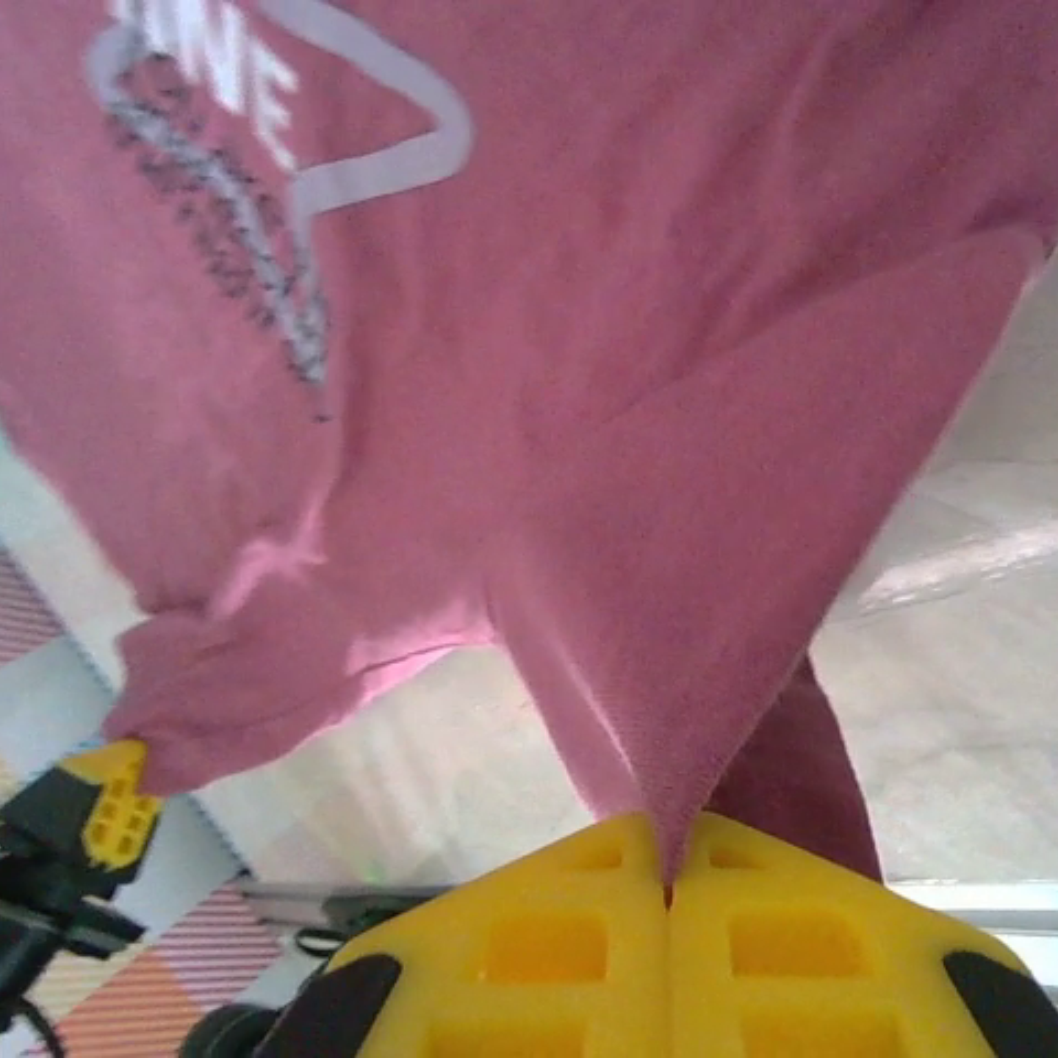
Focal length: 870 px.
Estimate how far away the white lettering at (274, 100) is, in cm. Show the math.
True size: about 3.0 cm
Edge pixels: (274, 54), (274, 157)
Apparent size = 157 - 54 = 103 px
Depth = focal length * true size / apparent size = 870 * 3.0 / 103 = 25.3 cm
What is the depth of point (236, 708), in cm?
45.1
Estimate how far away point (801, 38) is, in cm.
16.7
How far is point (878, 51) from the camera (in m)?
0.161
